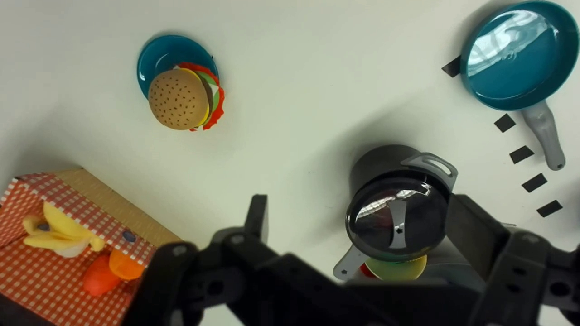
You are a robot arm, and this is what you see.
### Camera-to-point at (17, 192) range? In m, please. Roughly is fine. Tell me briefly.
Maybe 0.38 metres.

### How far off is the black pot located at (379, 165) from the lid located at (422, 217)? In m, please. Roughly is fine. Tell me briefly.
Just about 0.07 metres.

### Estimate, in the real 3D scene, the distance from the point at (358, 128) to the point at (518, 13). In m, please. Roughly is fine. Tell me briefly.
Just about 0.21 metres.

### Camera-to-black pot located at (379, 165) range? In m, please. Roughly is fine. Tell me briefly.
Maybe 0.38 metres.

